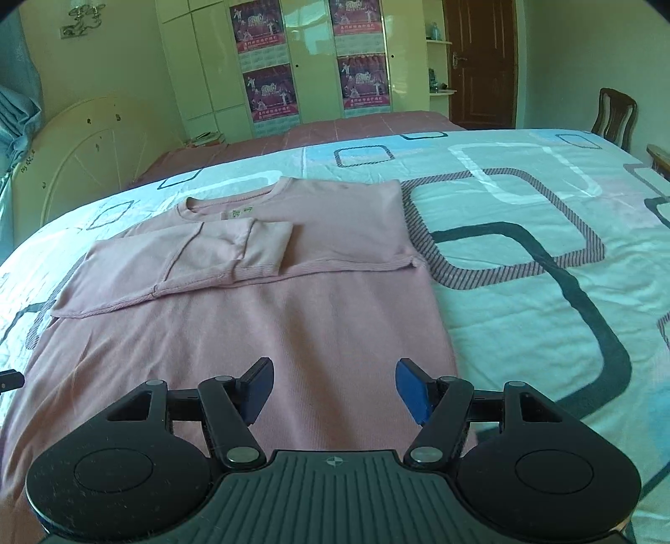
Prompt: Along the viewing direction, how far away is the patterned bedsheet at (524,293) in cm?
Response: 25.1

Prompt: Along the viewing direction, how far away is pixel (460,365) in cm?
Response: 21.2

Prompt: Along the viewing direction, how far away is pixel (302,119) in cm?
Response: 230.0

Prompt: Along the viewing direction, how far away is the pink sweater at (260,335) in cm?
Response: 25.0

